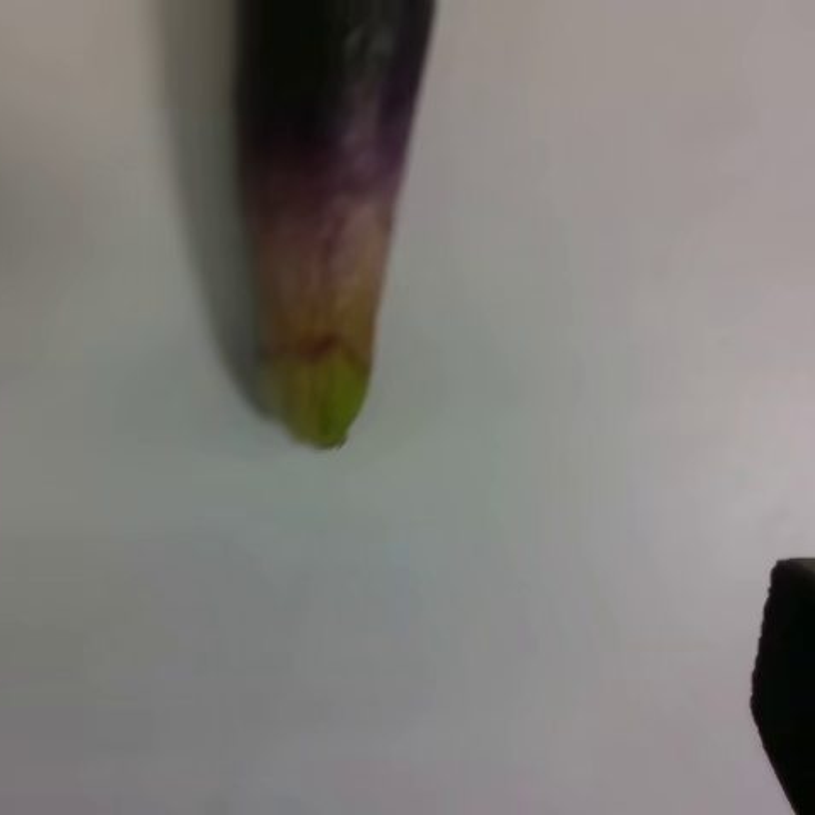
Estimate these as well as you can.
how far forward must the claw go to be level with the eggplant
Answer in meters.
0.120 metres
From the wrist camera's point of view, how high or low is the eggplant relative to the gripper's aim, in meters?
Up 0.053 metres
